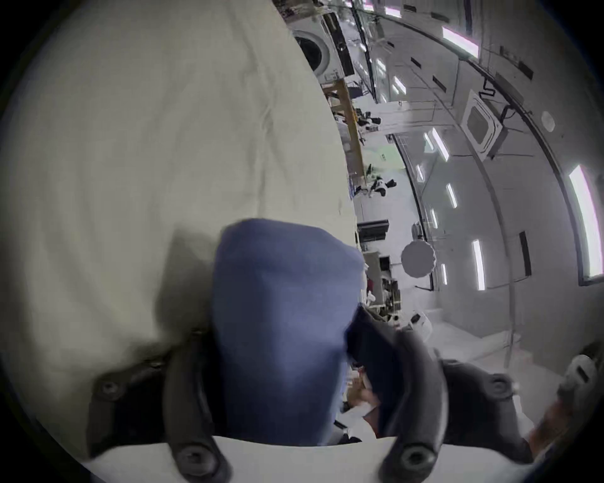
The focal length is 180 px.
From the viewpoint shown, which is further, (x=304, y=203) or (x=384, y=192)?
(x=384, y=192)

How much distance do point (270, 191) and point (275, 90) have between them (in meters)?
0.143

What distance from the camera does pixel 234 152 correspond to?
0.103 meters

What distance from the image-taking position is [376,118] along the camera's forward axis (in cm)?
356.7

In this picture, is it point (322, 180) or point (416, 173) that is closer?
point (322, 180)

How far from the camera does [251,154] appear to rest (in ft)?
0.394

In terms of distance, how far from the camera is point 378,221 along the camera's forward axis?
17.344 feet

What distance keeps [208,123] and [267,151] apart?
0.068m

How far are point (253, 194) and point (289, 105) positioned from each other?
18.3cm

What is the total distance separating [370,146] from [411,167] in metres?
2.195

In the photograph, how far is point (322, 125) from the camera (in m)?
0.460

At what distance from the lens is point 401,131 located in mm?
5612

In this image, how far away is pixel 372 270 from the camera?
142.94 inches

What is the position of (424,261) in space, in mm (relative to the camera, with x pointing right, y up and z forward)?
(2446, -398, 3046)

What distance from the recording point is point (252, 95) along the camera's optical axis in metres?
0.120

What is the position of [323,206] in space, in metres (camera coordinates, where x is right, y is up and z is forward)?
(0.040, 0.066, 0.323)

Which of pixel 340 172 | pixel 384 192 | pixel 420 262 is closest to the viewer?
pixel 340 172

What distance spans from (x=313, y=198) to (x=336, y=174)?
327 millimetres

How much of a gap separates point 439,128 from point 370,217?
17.364 ft

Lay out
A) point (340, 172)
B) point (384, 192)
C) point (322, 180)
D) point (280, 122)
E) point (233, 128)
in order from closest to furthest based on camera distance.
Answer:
point (233, 128)
point (280, 122)
point (322, 180)
point (340, 172)
point (384, 192)

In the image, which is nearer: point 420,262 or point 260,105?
point 260,105

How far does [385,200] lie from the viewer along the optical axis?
17.601ft

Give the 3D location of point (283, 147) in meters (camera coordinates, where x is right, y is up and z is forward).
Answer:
(-0.020, 0.103, 0.177)
